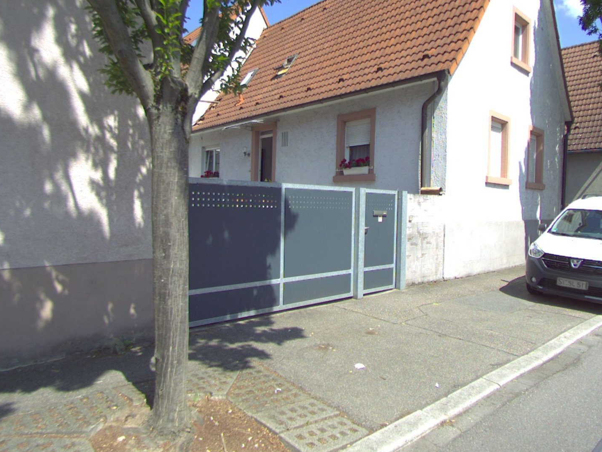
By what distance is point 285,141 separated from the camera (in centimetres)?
1204

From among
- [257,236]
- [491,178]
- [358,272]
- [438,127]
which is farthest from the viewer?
[491,178]

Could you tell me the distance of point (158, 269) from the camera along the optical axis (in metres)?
4.41

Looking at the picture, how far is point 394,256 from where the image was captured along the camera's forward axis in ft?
24.4

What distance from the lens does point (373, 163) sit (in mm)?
9656

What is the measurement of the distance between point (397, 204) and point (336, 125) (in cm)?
375

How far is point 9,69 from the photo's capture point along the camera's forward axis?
11.3 feet

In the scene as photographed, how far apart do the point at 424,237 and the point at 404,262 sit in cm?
75

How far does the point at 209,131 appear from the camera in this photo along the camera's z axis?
50.0 feet

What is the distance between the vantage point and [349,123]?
1037cm

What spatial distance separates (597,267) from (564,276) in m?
0.46

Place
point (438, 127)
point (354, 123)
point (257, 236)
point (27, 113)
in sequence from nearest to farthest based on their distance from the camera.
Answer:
point (27, 113), point (257, 236), point (438, 127), point (354, 123)

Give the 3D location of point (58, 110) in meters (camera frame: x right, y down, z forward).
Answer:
(-2.19, -1.00, 3.72)

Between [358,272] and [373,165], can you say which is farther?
[373,165]

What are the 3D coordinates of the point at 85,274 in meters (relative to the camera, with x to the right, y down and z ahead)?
(-2.03, 0.43, 3.94)

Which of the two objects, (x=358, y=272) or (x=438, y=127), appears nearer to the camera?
(x=358, y=272)

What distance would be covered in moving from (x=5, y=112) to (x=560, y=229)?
8230mm

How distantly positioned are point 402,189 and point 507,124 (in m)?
4.55

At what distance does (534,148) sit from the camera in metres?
11.6

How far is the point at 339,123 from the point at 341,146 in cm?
56

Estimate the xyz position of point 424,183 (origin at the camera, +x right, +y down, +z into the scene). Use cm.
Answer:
(252, -83, 854)

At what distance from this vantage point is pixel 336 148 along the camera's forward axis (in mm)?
10537

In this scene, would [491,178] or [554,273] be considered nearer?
[554,273]
